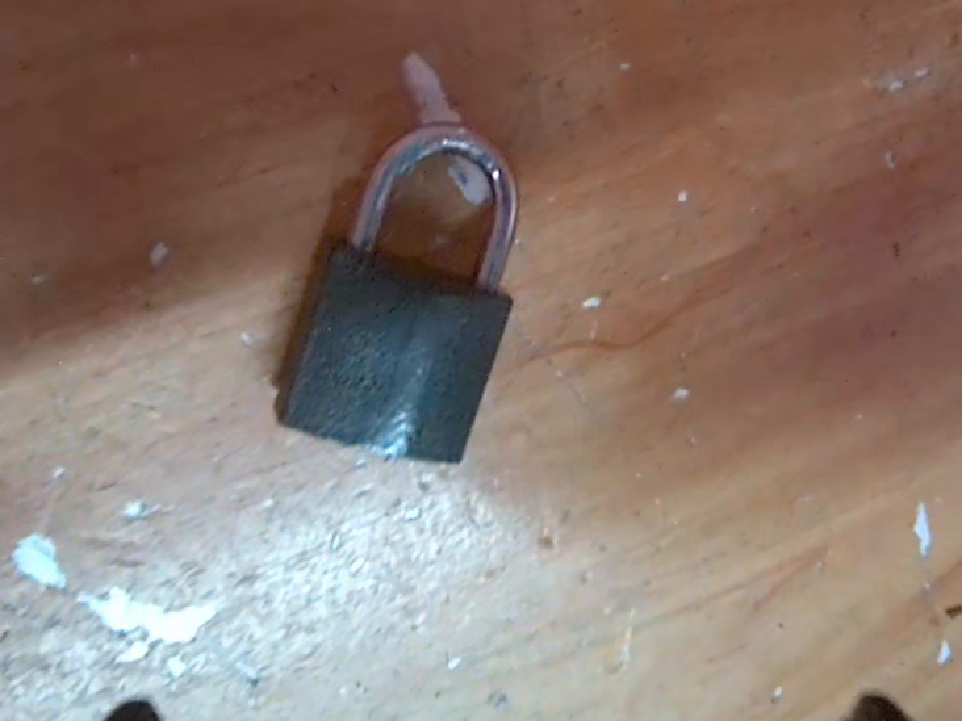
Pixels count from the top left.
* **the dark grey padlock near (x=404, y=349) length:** 2 inches.
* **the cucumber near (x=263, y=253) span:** No cucumber in view.
